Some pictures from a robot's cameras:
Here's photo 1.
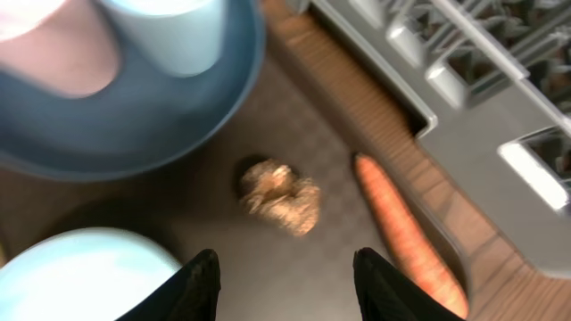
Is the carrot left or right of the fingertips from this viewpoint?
Right

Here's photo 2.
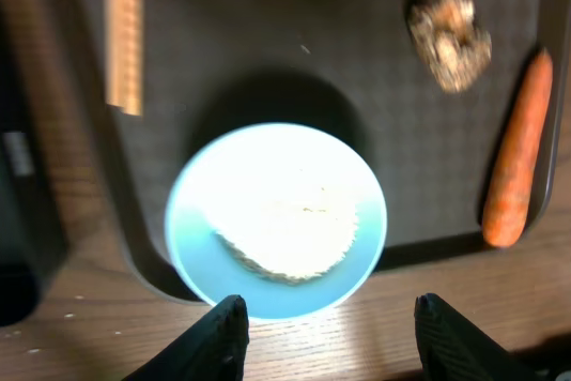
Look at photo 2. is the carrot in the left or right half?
Right

